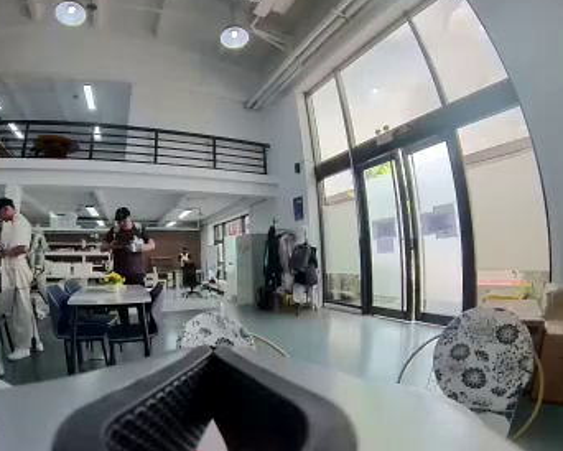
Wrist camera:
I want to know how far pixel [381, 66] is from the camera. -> Roughly 139.5 in.
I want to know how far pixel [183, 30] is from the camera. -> Roughly 152.0 in.
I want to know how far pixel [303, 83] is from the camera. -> Roughly 178.1 in.
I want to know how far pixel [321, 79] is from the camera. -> Roughly 178.3 in.
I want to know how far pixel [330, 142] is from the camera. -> Roughly 177.3 in.
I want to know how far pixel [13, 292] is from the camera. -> Roughly 55.4 in.
